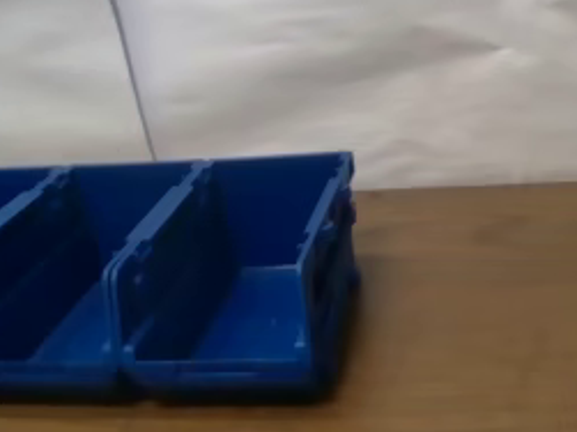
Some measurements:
Tell me if point <118, 19> is farther away than point <194, 281>. (yes/no)
yes

From this vantage point, how far off is point <543, 244>? (Unit: centimeters)
49.5 cm

dist point <405, 63> to point <543, 244>? (Unit: centimeters)
17.9 cm

What distance separates point <35, 400> from the camera? (Unit: centimeters)
42.8 cm

